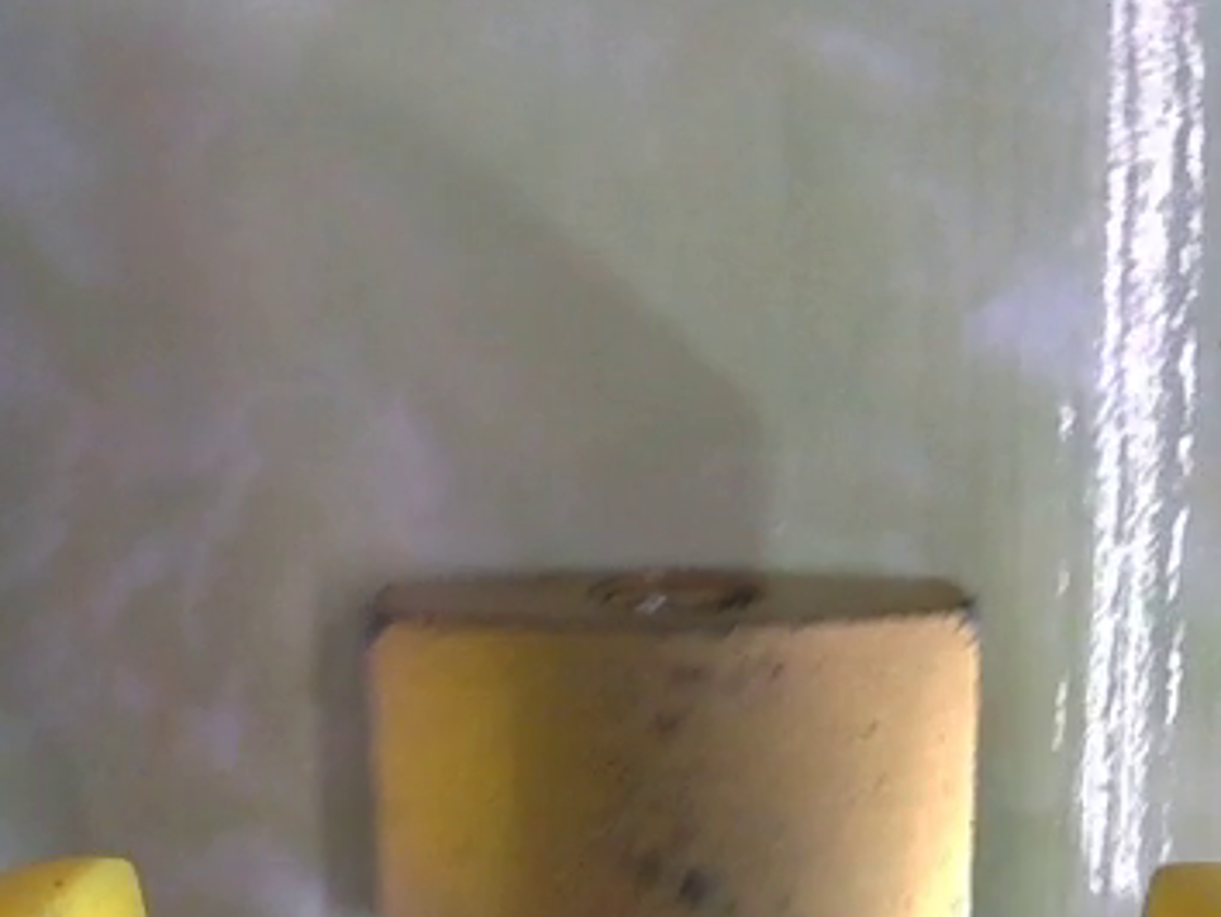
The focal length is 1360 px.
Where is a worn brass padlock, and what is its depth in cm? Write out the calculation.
Pixel: (681, 791)
Endpoints: (383, 911), (966, 906)
Apparent size = √((966 − 383)² + (911 − 906)²) = 583 px
Real size ≈ 4.6 cm
Distance from the camera = focal length × real size / apparent size = 1360 × 4.6 / 583 = 10.7 cm
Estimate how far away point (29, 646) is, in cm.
11.7
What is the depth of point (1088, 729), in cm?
12.1
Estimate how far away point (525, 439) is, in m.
0.116
